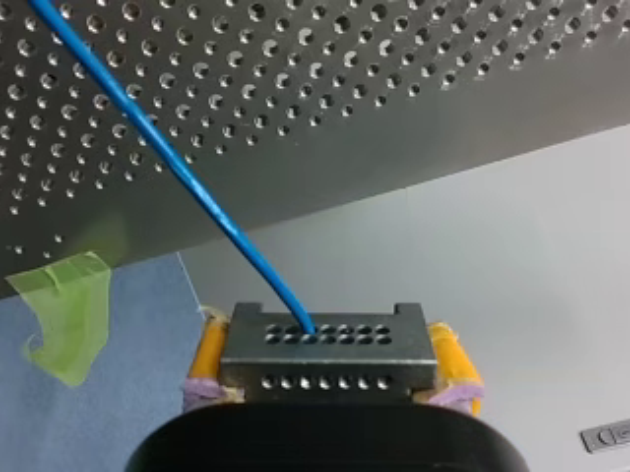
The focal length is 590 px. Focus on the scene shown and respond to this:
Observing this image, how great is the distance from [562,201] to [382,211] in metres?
0.22

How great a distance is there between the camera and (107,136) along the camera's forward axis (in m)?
0.35

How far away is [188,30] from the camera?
0.32 meters

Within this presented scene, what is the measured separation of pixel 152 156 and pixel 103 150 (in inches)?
1.12

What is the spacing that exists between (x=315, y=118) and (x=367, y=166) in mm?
47

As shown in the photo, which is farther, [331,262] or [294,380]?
[331,262]

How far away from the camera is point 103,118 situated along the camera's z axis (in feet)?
1.13

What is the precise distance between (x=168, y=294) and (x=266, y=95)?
30.8 cm

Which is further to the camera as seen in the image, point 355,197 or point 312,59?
point 355,197

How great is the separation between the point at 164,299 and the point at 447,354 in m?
0.49

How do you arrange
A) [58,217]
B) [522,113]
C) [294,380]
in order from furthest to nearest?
1. [58,217]
2. [522,113]
3. [294,380]

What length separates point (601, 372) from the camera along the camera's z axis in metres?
0.72

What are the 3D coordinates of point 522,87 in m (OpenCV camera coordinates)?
(0.122, -0.087, 0.350)

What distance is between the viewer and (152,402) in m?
0.61

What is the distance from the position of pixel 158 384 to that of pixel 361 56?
41.8 cm

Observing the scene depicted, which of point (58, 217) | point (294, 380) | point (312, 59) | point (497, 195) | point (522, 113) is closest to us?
point (294, 380)

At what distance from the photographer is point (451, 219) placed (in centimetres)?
73.6

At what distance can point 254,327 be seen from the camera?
0.13m

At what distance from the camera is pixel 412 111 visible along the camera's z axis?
0.36 m

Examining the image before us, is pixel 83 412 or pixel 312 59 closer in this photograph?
pixel 312 59

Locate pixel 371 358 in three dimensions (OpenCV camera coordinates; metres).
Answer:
(0.012, 0.025, 0.121)

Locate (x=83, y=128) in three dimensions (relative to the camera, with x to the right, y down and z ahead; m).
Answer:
(-0.134, -0.062, 0.349)

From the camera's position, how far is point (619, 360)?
72.6cm
